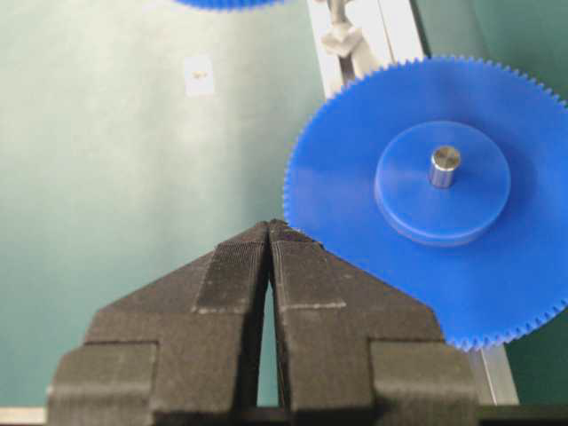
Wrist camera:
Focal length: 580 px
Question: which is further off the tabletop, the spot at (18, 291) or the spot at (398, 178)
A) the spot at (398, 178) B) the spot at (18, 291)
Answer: A)

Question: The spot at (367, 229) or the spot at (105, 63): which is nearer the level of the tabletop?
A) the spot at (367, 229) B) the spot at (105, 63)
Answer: B)

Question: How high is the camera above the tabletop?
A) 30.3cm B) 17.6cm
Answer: A)

